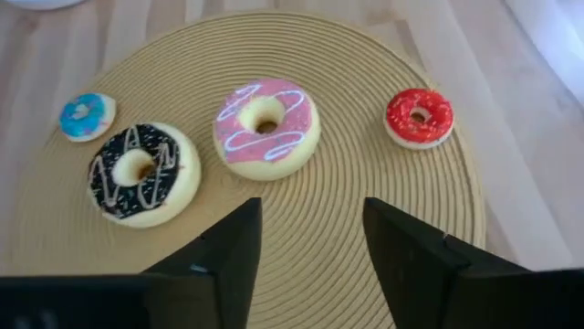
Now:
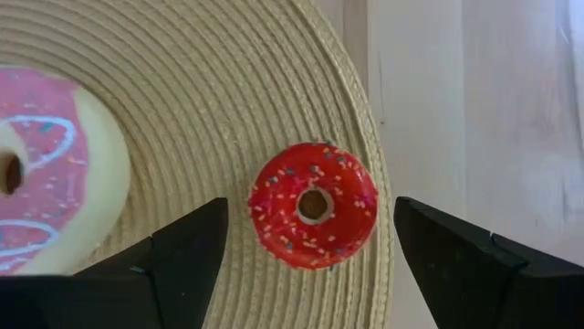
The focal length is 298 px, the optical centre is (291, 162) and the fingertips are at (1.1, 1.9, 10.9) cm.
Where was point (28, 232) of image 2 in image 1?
[292, 136]
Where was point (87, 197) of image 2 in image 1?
[314, 120]
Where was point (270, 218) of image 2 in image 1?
[401, 119]
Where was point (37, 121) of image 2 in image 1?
[288, 92]
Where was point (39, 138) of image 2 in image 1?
[289, 99]
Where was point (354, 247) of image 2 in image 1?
[447, 125]
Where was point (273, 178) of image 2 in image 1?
[396, 103]
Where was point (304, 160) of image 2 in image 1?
[409, 93]
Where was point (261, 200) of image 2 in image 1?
[393, 113]
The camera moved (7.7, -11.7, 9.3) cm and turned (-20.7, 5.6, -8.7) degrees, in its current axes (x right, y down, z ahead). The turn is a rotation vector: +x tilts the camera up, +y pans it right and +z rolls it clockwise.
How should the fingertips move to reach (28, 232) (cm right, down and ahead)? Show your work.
In image 1: (292, 136)
Lens distortion: small
With the camera's turn undone = (292, 136) rotated by (20.7, -5.6, 8.7) degrees = (274, 17)
Parallax in x = 274 - 28 = 246 px
Pixels from centre = 274 - 291 = -17 px
Depth = (focal length × move right - pixels from centre × move ahead) / parallax = (298 × 7.7 - (-17) × 9.3) / 246 = (2294.6 - (-158.1)) / 246 = 2452.7 / 246 = 10.0 cm
Right of the camera = (x - centre x) × depth / focal length = (28 - 291) × 10.0 / 298 = -8.8 cm
Down from the camera = (y - centre y) × depth / focal length = (232 - 162) × 10.0 / 298 = 2.3 cm
From the fingertips = (right, down, depth) - fingertips = (-8.8, 2.3, 10.0) - (1.1, 1.9, 10.9) = (-9.9, 0.4, -0.9) cm
Between the fingers? no
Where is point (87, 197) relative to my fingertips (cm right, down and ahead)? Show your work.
In image 1: (314, 120)
Lens distortion: small
With the camera's turn undone = (314, 120) rotated by (20.7, -5.6, 8.7) degrees = (301, 2)
Parallax in x = 301 - 87 = 214 px
Pixels from centre = 301 - 291 = 10 px
Depth = (focal length × move right - pixels from centre × move ahead) / parallax = (298 × 7.7 - 10 × 9.3) / 214 = (2294.6 - 93) / 214 = 2201.6 / 214 = 10.3 cm
Right of the camera = (x - centre x) × depth / focal length = (87 - 291) × 10.3 / 298 = -7.1 cm
Down from the camera = (y - centre y) × depth / focal length = (197 - 162) × 10.3 / 298 = 1.2 cm
From the fingertips = (right, down, depth) - fingertips = (-7.1, 1.2, 10.3) - (1.1, 1.9, 10.9) = (-8.2, -0.7, -0.6) cm
Between the fingers? no
